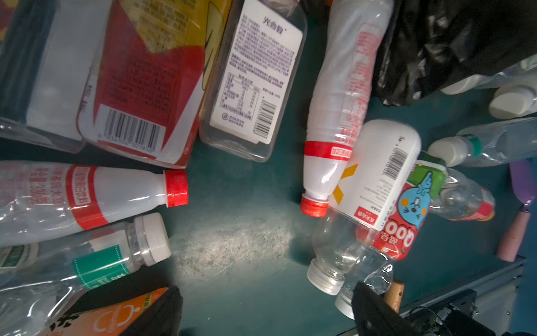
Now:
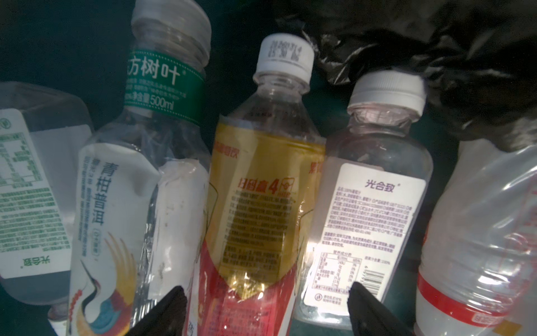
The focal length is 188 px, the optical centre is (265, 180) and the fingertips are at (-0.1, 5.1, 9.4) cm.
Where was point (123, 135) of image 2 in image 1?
out of view
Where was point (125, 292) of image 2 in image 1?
out of view
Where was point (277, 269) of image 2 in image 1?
[186, 33]
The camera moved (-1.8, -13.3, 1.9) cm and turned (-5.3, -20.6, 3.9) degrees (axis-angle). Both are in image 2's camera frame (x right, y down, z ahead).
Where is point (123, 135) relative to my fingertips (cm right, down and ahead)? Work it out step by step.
Match in image 1: out of view, so can't triangulate
Depth by eye ≈ 9.7 cm
Right of the camera = (x − centre x) × depth / focal length = (123 − 265) × 9.7 / 188 = -7.3 cm
Down from the camera = (y − centre y) × depth / focal length = (135 − 180) × 9.7 / 188 = -2.3 cm
From the fingertips = (right, down, depth) − fingertips = (-7.3, -2.3, 9.7) − (-0.1, 5.1, 9.4) = (-7.2, -7.4, 0.3) cm
Between the fingers? no
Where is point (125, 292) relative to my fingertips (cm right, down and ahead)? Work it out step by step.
Match in image 1: out of view, so can't triangulate
Depth by eye ≈ 9.8 cm
Right of the camera ≈ -7.3 cm
Down from the camera ≈ 5.4 cm
From the fingertips = (right, down, depth) − fingertips = (-7.3, 5.4, 9.8) − (-0.1, 5.1, 9.4) = (-7.2, 0.3, 0.4) cm
Between the fingers? no
